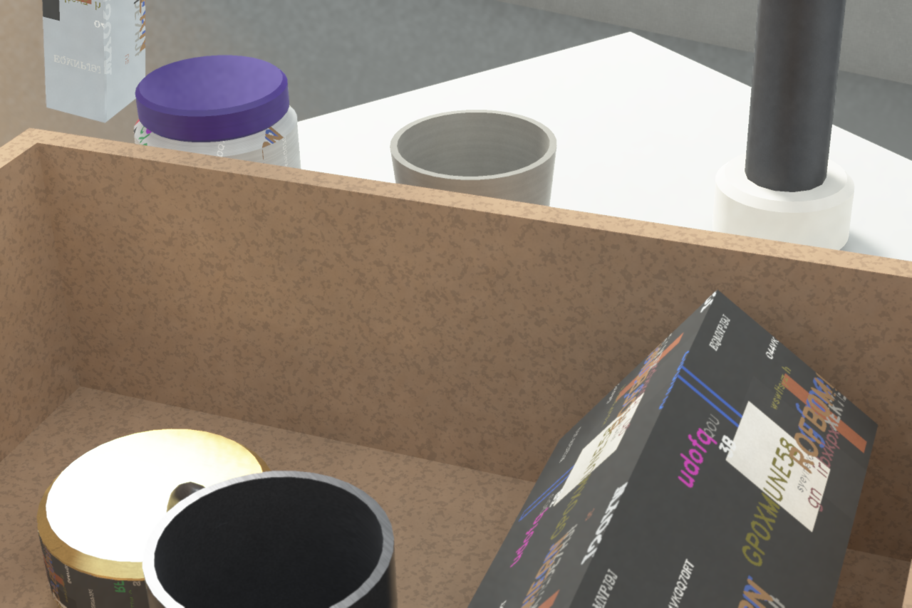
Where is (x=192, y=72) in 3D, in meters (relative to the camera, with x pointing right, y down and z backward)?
(-0.118, -0.103, -0.689)

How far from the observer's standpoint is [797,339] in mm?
534

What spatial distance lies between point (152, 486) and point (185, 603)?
0.308 feet

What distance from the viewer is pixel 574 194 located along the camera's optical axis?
0.832 m

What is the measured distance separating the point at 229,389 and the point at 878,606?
0.896ft

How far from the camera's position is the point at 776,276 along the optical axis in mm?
525

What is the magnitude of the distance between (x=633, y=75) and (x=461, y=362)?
0.431 m

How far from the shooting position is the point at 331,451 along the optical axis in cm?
63.0

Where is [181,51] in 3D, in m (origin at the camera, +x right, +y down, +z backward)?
(-0.625, -0.575, -3.504)

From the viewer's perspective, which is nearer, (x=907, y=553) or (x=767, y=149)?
(x=907, y=553)

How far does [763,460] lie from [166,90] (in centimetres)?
33.5

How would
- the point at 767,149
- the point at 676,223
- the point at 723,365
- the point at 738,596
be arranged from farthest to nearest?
1. the point at 676,223
2. the point at 767,149
3. the point at 723,365
4. the point at 738,596

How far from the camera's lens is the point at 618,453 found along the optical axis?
1.501 ft

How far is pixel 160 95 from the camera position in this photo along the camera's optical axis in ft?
2.189

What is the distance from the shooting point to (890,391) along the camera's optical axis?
1.742 feet

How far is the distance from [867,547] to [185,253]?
286 millimetres

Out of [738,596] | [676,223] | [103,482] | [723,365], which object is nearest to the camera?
[738,596]

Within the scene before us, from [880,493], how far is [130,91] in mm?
477

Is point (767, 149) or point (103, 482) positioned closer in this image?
point (103, 482)

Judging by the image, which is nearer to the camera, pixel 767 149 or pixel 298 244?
pixel 298 244

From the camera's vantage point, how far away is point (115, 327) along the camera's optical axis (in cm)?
65.0

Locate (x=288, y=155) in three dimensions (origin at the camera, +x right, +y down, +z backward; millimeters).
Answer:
(-74, -66, -682)

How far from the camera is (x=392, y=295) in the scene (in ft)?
1.931
